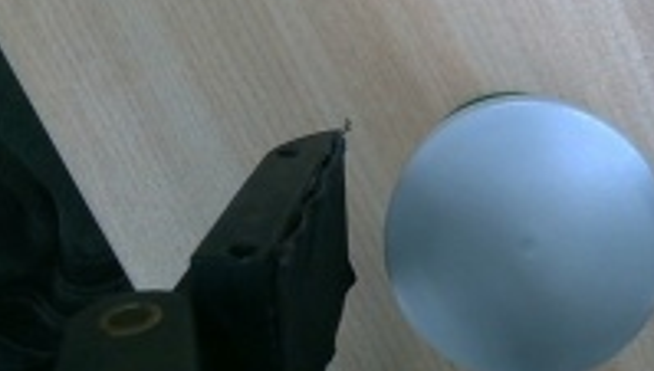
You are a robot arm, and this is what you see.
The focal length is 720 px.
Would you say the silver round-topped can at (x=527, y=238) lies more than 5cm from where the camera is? Yes
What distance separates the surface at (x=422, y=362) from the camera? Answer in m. 0.156m
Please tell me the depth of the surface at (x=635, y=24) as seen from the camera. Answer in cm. 13.7cm
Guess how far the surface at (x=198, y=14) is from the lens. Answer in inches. 6.1in
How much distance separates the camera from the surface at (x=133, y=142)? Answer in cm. 16.2cm
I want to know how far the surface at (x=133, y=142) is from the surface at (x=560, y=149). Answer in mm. 98mm
